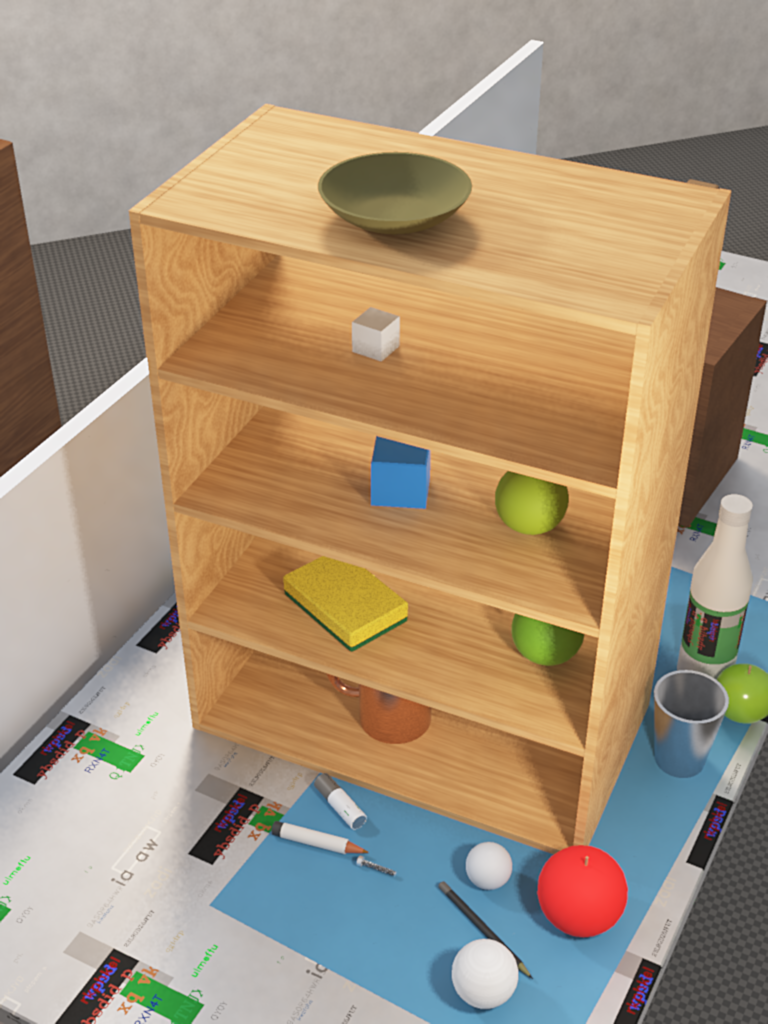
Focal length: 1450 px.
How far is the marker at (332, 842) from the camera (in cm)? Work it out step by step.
True span: about 9.5 cm
Edges: (272, 827), (368, 852)
Apparent span = sqrt((368 - 272)^2 + (852 - 827)^2) = 99 px
Depth = focal length * true span / apparent span = 1450 * 9.5 / 99 = 139.1 cm
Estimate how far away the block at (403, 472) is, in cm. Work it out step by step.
True span: about 5.2 cm
Edges: (371, 470), (429, 474)
Apparent span = sqrt((429 - 371)^2 + (474 - 470)^2) = 58 px
Depth = focal length * true span / apparent span = 1450 * 5.2 / 58 = 130.0 cm
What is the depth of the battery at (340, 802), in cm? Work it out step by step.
True span: about 6.7 cm
Edges: (318, 776), (361, 825)
Apparent span = sqrt((361 - 318)^2 + (825 - 776)^2) = 65 px
Depth = focal length * true span / apparent span = 1450 * 6.7 / 65 = 149.5 cm
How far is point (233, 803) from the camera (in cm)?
142.8
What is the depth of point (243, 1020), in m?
1.242
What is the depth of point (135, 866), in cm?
136.9
